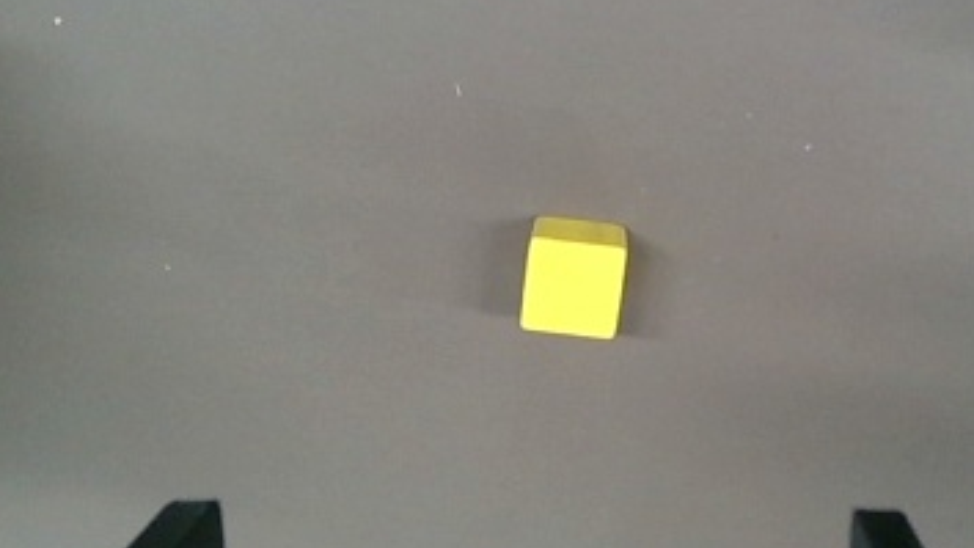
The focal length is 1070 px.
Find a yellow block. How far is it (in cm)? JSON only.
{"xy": [576, 260], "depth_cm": 53.8}
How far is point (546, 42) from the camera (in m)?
0.572
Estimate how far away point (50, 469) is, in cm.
62.4
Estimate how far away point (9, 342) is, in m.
0.610
